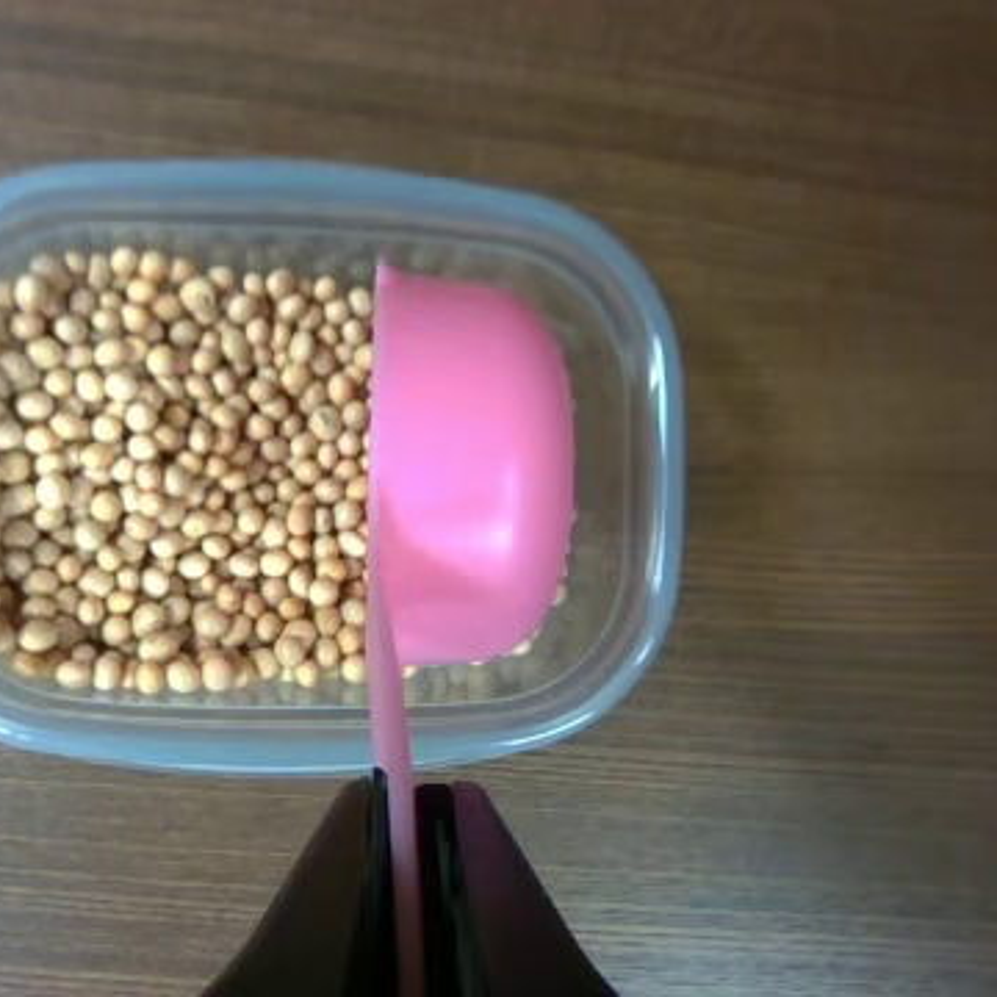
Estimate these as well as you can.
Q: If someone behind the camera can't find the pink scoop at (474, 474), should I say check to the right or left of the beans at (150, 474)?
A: right
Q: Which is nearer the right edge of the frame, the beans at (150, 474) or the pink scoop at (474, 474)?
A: the pink scoop
